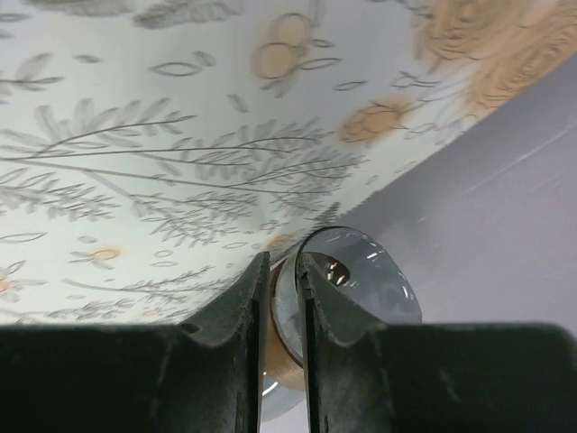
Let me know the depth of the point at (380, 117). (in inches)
4 inches
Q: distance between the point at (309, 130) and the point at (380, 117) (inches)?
1 inch
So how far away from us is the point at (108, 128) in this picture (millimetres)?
81 millimetres
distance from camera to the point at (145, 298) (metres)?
0.19 metres
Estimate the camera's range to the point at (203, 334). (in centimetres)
7 centimetres
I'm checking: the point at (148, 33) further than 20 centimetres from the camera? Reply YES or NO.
NO
